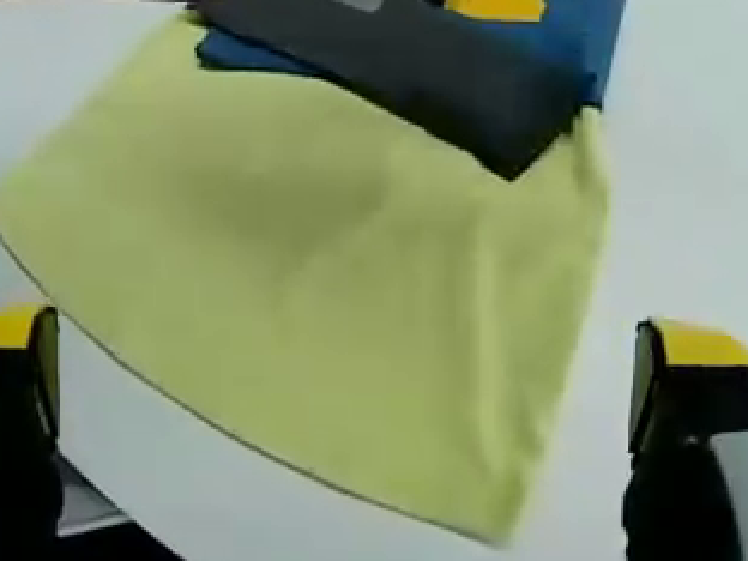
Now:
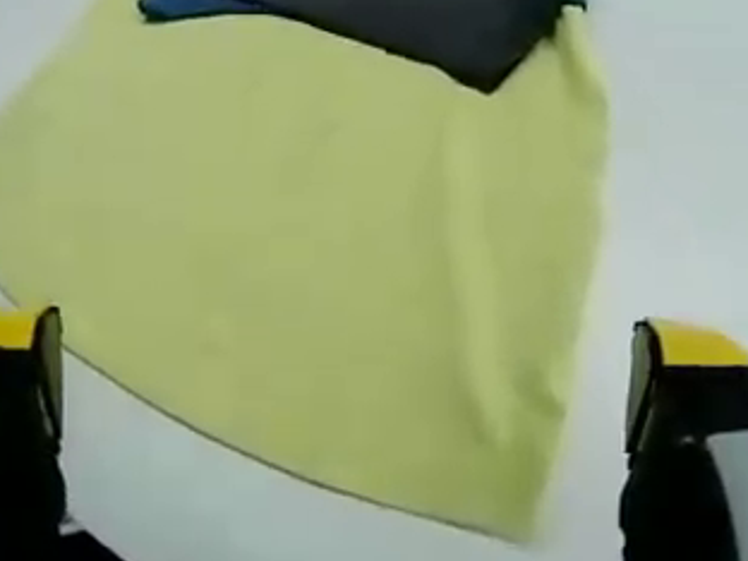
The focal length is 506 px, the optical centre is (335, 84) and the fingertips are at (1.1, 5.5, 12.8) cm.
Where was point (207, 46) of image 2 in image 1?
[258, 100]
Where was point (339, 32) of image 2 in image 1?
[382, 105]
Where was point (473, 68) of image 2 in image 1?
[499, 156]
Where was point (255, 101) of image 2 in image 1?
[305, 163]
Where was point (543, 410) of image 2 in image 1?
[529, 444]
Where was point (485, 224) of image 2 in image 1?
[497, 293]
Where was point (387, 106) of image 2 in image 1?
[419, 181]
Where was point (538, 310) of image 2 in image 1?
[533, 365]
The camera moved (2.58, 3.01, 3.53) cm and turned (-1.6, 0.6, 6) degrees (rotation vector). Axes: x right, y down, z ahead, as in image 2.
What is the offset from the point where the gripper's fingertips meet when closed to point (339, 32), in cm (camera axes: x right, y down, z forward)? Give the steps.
Same point in image 1: (382, 105)
Lens distortion: small
With the camera's turn undone = (382, 105) rotated by (1.6, -0.6, -6) degrees = (378, 86)
Shift in y = 86 - 32 = 54 px
Pixels from centre = 86 - 84 = 2 px
Depth = (focal length * move down - pixels from centre * move ahead) / shift = (506 * 3.01 - 2 * 3.53) / 54 = (1523.06 - 7.06) / 54 = 1516 / 54 = 28.1 cm
Right of the camera = (x - centre x) * depth / focal length = (339 - 335) * 28.1 / 506 = 0.2 cm
Down from the camera = (y - centre y) * depth / focal length = (32 - 84) * 28.1 / 506 = -2.9 cm
From the fingertips = (right, down, depth) - fingertips = (0.2, -2.9, 28.1) - (1.1, 5.5, 12.8) = (-0.9, -8.4, 15.3) cm
Between the fingers? no
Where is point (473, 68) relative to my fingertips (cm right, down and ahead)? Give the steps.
Same point in image 1: (499, 156)
Lens distortion: small
With the camera's turn undone = (499, 156) rotated by (1.6, -0.6, -6) degrees = (499, 124)
Shift in y = 124 - 68 = 56 px
Pixels from centre = 124 - 84 = 40 px
Depth = (focal length * move down - pixels from centre * move ahead) / shift = (506 * 3.01 - 40 * 3.53) / 56 = (1523.06 - 141.2) / 56 = 1381.86 / 56 = 24.7 cm
Right of the camera ≈ 6.9 cm
Down from the camera ≈ -0.8 cm
From the fingertips = (right, down, depth) - fingertips = (6.9, -0.8, 24.7) - (1.1, 5.5, 12.8) = (5.8, -6.3, 11.9) cm
Between the fingers? no
